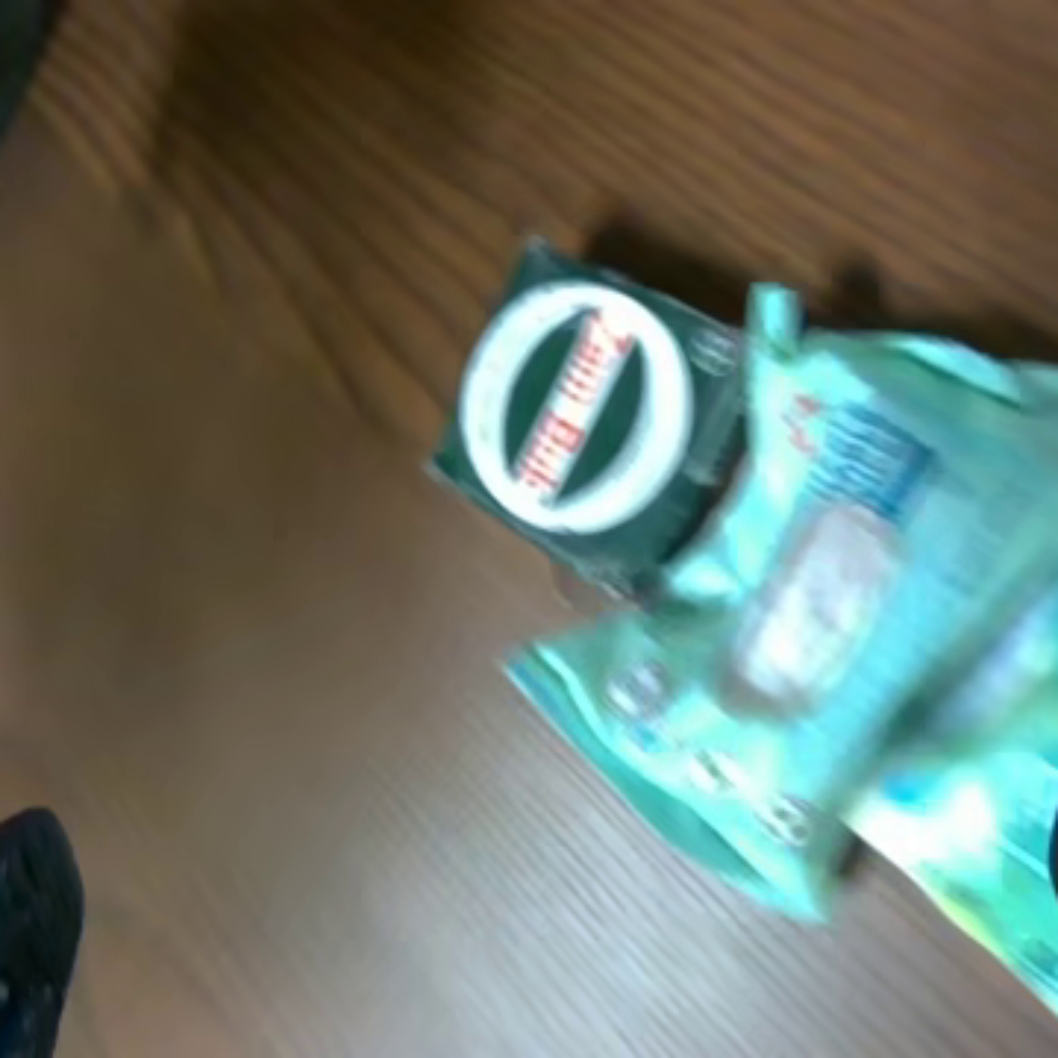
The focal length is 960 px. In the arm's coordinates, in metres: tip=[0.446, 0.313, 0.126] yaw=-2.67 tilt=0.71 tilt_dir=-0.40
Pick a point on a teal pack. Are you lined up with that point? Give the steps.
Teal pack: pixel (944, 459)
Where the gripper would land if lowered vertically: (789, 754)
Offset right in the picture: about 0.029 m
Offset up in the picture: about 0.055 m
Picture right, in the arm's axes = (cos(yaw), sin(yaw)) = (cos(-2.67), sin(-2.67)) = (-0.891, -0.454)
Picture up, in the arm's axes = (-sin(yaw), cos(yaw)) = (0.454, -0.891)
Move = offset right * picture right + offset up * picture up = 0.029 * (-0.891, -0.454) + 0.055 * (0.454, -0.891) = (-0.001, -0.062) m
Target = tip + move = (0.446, 0.313) + (-0.001, -0.062) = (0.445, 0.251) m
Length of the move = sqrt((-0.001)^2 + (-0.062)^2) = 0.062 m
Lined up (within 0.02 m)? 0.062 >= 0.02, so no
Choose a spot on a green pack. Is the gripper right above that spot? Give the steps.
Green pack: pixel (586, 451)
Where the gripper would land if lowered vertically: (789, 754)
Offset right in the picture: about -0.046 m
Offset up in the picture: about 0.063 m
Picture right, in the arm's axes = (cos(yaw), sin(yaw)) = (cos(-2.67), sin(-2.67)) = (-0.891, -0.454)
Picture up, in the arm's axes = (-sin(yaw), cos(yaw)) = (0.454, -0.891)
Move = offset right * picture right + offset up * picture up = -0.046 * (-0.891, -0.454) + 0.063 * (0.454, -0.891) = (0.070, -0.035) m
Target = tip + move = (0.446, 0.313) + (0.070, -0.035) = (0.516, 0.278) m
Length of the move = sqrt(0.070^2 + (-0.035)^2) = 0.078 m
Lined up (within 0.02 m)? 0.078 >= 0.02, so no
